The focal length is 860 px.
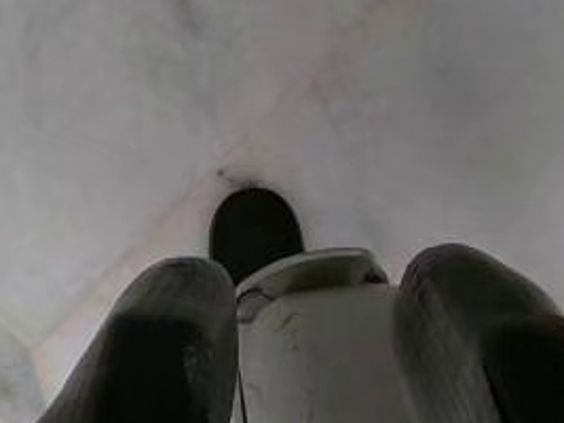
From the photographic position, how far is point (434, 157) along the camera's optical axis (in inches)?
25.92

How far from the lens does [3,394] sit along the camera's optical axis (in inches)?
25.40

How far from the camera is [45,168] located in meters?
0.644

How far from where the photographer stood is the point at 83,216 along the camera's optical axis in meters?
0.645

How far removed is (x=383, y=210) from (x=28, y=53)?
29.3 cm

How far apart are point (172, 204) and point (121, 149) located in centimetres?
5.6

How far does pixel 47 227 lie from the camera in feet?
2.114

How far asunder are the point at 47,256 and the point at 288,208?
0.612 feet

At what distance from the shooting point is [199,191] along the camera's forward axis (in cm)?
64.9

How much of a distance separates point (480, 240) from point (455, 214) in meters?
0.028

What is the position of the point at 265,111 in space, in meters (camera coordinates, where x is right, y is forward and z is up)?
(-0.013, 0.651, 0.076)

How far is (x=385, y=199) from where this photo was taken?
656 millimetres

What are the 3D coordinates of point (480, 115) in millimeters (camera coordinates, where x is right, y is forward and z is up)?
(151, 661, 73)

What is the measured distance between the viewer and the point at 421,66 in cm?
65.8

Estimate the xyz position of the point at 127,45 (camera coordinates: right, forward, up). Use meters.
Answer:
(-0.117, 0.646, 0.125)

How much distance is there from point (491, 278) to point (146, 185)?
571 millimetres

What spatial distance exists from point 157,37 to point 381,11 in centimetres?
17.1

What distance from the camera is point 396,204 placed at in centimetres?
65.7
